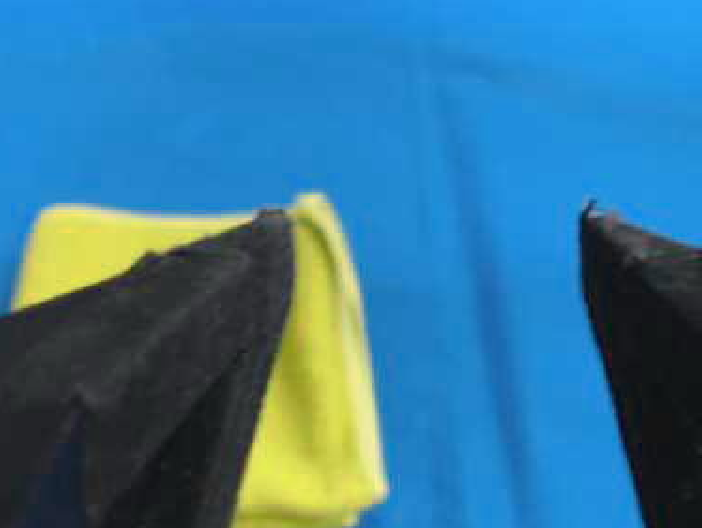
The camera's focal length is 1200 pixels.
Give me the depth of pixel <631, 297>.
13.4 cm
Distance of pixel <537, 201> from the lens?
58.0 cm
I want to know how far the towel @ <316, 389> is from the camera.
46.6 cm
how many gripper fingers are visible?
Two
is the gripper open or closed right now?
Open
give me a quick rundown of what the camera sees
A folded yellow cloth lies on a blue surface that has a few faint creases. Two dark gripper fingers reach in from the lower left and right, and the left one is in front of the cloth. The rest of the surface in view looks clear.
